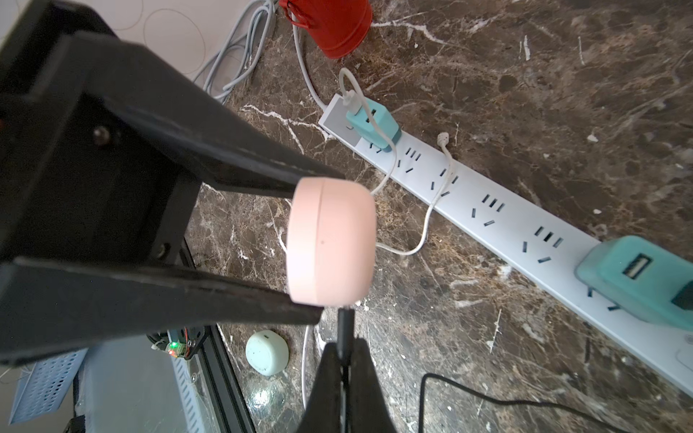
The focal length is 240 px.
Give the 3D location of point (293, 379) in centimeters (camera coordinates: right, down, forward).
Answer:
(-6.5, 19.0, 30.0)

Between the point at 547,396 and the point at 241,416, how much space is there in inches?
13.92

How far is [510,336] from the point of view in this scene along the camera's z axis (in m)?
0.199

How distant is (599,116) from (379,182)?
0.194 m

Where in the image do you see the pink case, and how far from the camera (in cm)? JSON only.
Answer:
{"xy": [332, 241], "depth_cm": 6.8}

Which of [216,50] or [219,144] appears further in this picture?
[216,50]

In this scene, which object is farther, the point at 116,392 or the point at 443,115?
the point at 116,392

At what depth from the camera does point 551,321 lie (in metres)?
0.187

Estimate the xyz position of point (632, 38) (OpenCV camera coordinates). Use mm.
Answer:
(233, -134, 195)

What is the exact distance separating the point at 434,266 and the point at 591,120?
0.558 ft

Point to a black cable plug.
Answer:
[344, 326]

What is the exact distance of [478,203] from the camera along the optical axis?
20.2 centimetres

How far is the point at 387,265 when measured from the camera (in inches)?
10.48

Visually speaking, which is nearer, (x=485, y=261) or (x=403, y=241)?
(x=485, y=261)

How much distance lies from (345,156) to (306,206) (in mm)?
266

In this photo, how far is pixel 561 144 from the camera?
0.677 feet

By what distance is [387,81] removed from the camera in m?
0.314

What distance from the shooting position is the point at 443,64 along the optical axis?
0.912ft

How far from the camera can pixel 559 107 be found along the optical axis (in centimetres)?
21.2
